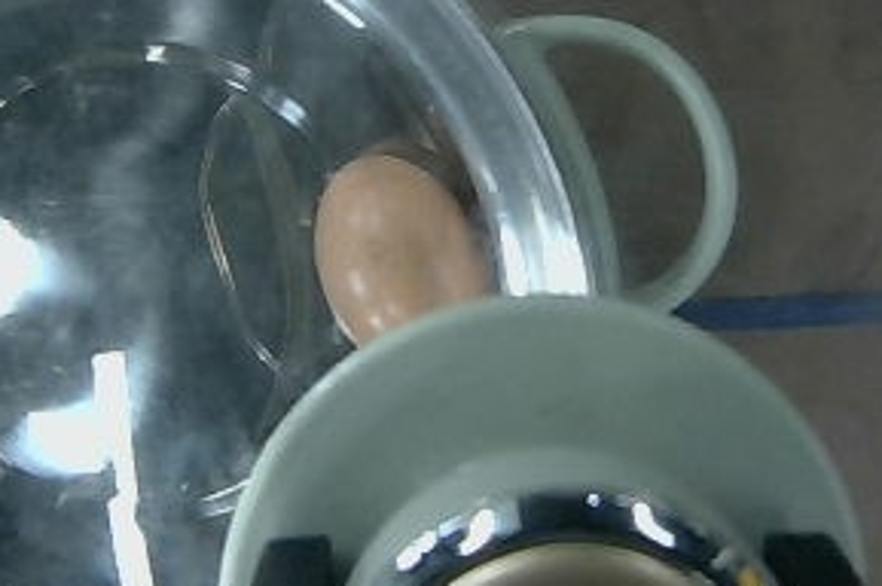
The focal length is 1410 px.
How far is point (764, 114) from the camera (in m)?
0.424
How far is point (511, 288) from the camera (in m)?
0.280
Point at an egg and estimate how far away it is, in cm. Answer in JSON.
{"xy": [395, 248], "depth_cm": 28.8}
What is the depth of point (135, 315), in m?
0.268
